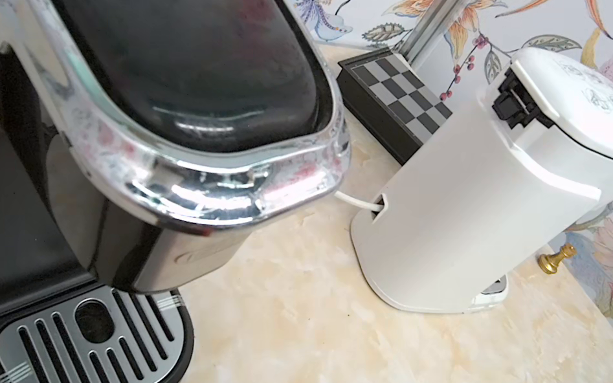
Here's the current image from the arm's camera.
[request] For the spot at pixel (225, 312) and the spot at pixel (254, 20), which is farther from the camera?
[reply] the spot at pixel (225, 312)
[request] Guess how far the spot at pixel (331, 173) is from the lens. In centimetres, please.
[reply] 13.7 cm
[request] Any idea how far the spot at pixel (174, 15) is from the spot at pixel (331, 173)? In centimetres, please.
[reply] 6.2 cm
[request] The spot at pixel (521, 115) is how far from the camera? In centimetres, please.
[reply] 31.6 cm
[request] How far does the camera sit from the spot at pixel (310, 120)? In centimetres, please.
[reply] 13.7 cm
